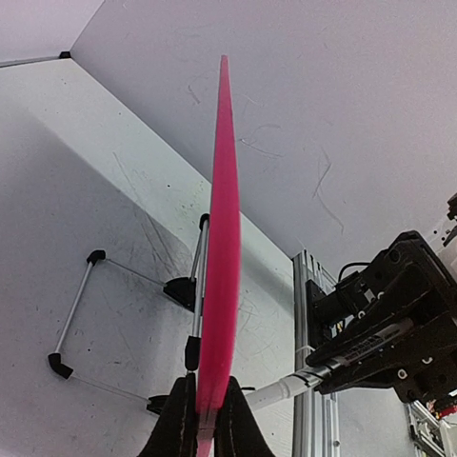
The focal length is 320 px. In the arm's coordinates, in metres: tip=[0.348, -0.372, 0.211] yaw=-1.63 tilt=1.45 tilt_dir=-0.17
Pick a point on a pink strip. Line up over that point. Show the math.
Pink strip: pixel (220, 297)
Where the gripper would land: (39, 453)
Error right in the image ≈ -0.032 m, after correcting for the viewing angle (in raw pixels, the point is right of the landing spot)
Error up in the image ≈ -0.007 m, after correcting for the viewing angle (in raw pixels, the point is above the landing spot)
Image right, in the arm's axes = (cos(yaw), sin(yaw)) = (cos(-1.63), sin(-1.63)) = (-0.059, -0.998)
Image up, in the arm's axes = (-sin(yaw), cos(yaw)) = (0.998, -0.059)
Move = error right × image right + error up × image up = -0.032 × (-0.059, -0.998) + (-0.007) × (0.998, -0.059) = (-0.005, 0.032) m
Goal = tip + move = (0.348, -0.372) + (-0.005, 0.032) = (0.343, -0.340) m
Distance to move = √((-0.005)² + 0.032²) = 0.032 m
Lined up already (within 0.02 m)? 0.032 ≥ 0.02, so no
